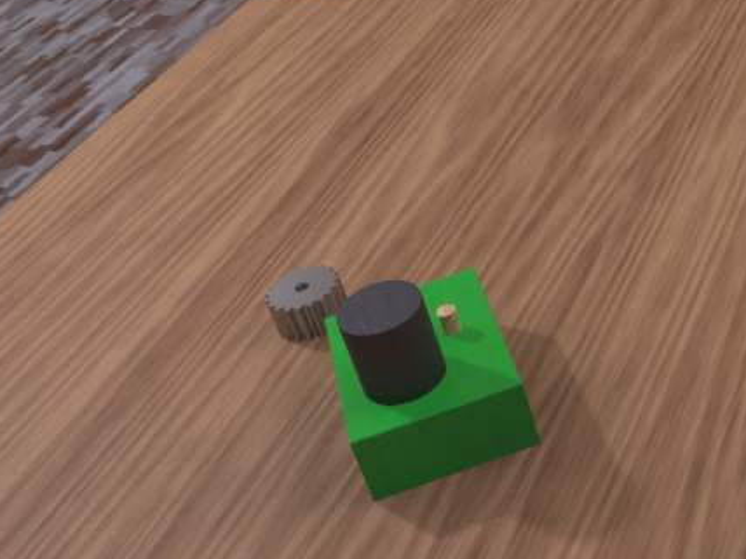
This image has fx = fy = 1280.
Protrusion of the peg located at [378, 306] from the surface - 34 mm
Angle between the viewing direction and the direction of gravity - 58 degrees
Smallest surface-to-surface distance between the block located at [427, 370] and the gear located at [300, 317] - 33 mm
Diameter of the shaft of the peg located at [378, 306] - 34 mm
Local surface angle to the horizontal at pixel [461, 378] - 0 degrees
